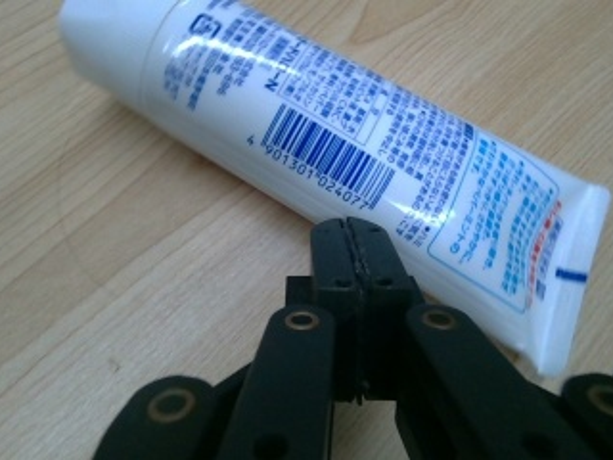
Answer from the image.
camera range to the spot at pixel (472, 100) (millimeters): 145
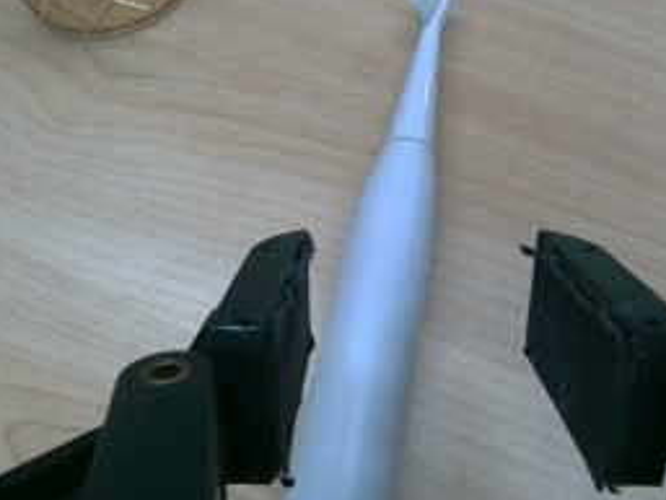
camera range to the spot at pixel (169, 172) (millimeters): 193
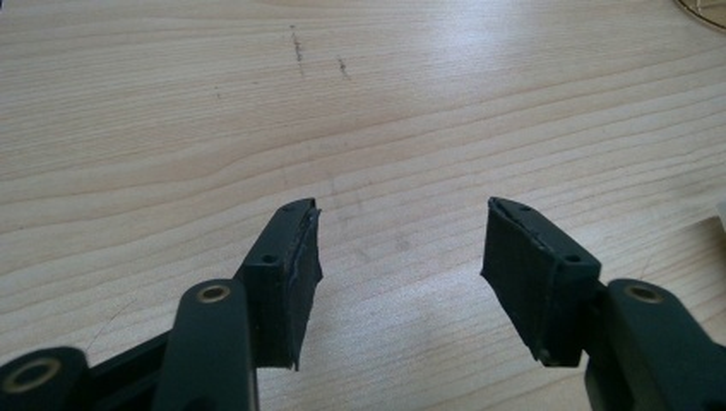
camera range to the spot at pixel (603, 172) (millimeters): 169
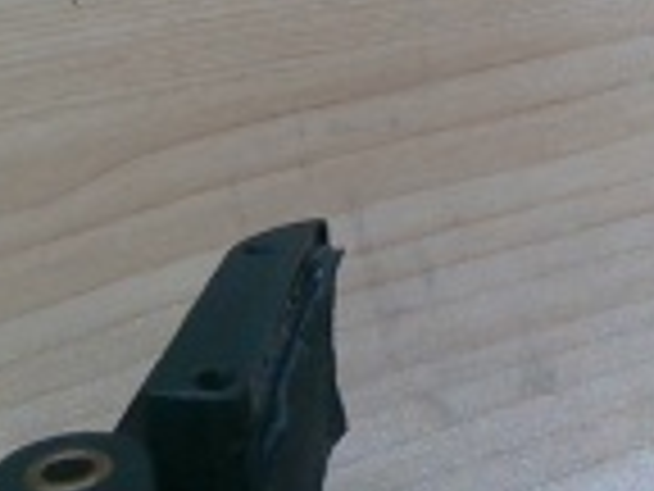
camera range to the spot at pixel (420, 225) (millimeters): 165
